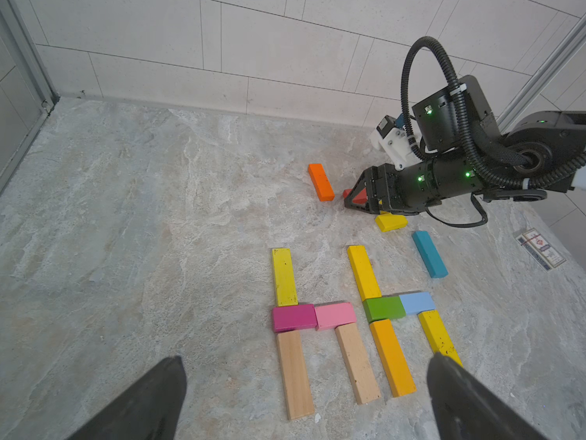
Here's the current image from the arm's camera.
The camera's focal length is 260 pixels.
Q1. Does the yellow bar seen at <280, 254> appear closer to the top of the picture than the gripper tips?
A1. yes

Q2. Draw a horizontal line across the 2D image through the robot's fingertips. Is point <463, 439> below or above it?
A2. below

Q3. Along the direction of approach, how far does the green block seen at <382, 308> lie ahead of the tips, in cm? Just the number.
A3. 23.3

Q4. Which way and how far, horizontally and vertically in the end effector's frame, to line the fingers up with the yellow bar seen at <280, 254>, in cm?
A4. left by 4.2, down by 14.4

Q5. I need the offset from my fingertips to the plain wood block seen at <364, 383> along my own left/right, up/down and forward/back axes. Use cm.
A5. right by 7.1, down by 23.6, forward by 14.3

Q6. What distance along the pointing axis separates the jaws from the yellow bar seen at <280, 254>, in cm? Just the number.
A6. 27.2

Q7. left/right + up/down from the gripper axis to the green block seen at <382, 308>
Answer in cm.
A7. right by 11.3, down by 20.8

